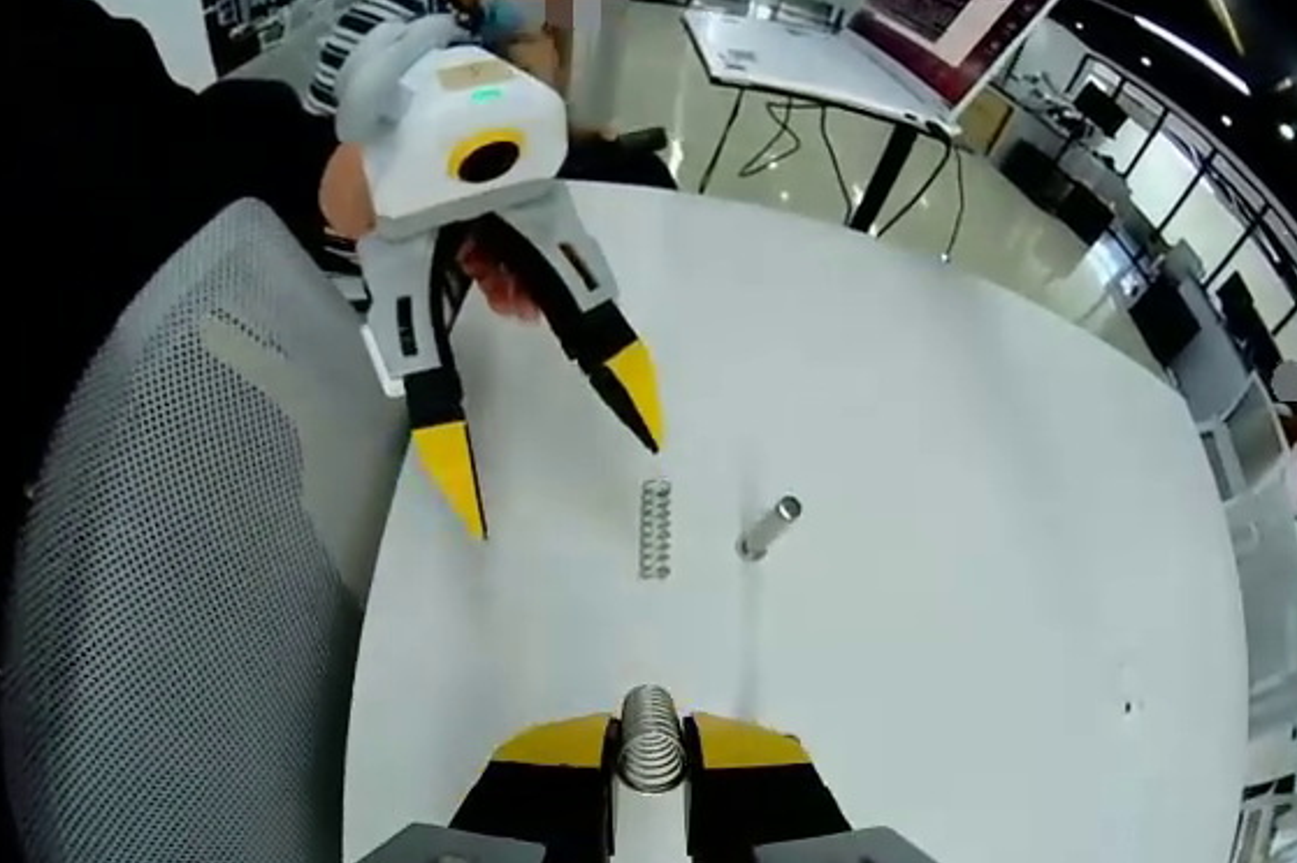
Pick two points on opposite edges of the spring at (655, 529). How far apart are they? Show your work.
Physical size: about 5.5 cm
Opposite edges: (655, 481), (655, 578)
Size in pixels = 578 - 481 = 97 px
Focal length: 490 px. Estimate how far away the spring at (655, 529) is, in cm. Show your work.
Distance = focal length * physical size / size in pixels = 490 * 5.5 / 97 = 27.8 cm
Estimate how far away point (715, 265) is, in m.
0.364
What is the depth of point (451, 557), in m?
0.250
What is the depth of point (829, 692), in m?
0.234
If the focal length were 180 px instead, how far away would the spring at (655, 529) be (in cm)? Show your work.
Distance = focal length * physical size / size in pixels = 180 * 5.5 / 97 = 10.2 cm
